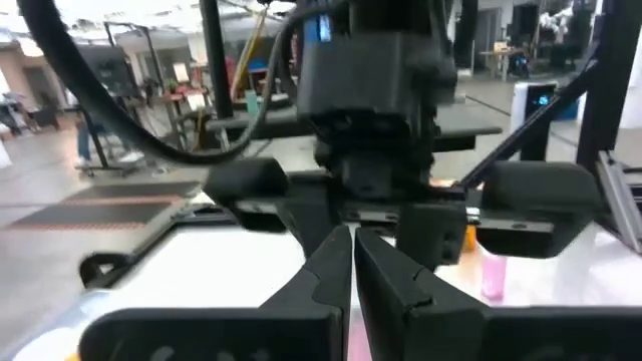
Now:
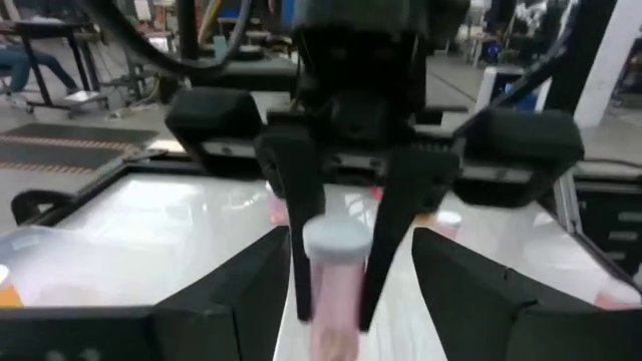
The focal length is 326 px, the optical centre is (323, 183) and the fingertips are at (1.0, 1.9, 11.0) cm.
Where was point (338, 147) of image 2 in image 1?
[355, 204]
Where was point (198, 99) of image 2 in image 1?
[227, 171]
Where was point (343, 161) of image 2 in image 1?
[361, 216]
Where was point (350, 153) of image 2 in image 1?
[366, 209]
